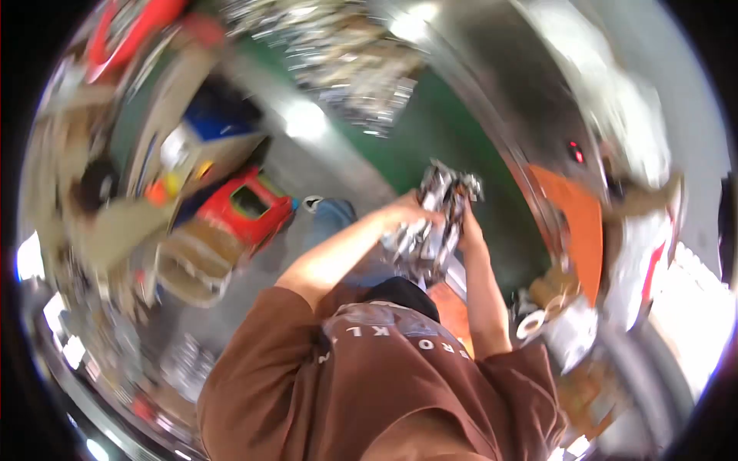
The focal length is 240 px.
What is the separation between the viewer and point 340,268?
380 mm

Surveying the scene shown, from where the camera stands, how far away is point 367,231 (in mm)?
425

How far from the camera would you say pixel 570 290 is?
0.674m

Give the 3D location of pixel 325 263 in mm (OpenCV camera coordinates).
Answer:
(-86, 51, 373)

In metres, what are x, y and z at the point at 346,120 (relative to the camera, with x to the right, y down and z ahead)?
(-0.077, -0.262, 0.510)

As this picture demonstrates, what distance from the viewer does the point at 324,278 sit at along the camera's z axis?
13.97 inches

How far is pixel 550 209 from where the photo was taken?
2.187ft

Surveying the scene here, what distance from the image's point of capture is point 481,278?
461 millimetres

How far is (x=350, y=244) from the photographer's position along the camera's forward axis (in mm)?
409

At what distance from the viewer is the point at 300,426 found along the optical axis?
12.3 cm

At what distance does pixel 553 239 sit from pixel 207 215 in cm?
137.2

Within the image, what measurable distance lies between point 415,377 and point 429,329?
113 mm

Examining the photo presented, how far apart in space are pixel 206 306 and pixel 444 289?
83.1 centimetres

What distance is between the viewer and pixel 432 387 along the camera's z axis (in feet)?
0.551

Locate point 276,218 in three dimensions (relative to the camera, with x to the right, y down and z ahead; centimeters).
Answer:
(-48.6, -6.2, 104.8)
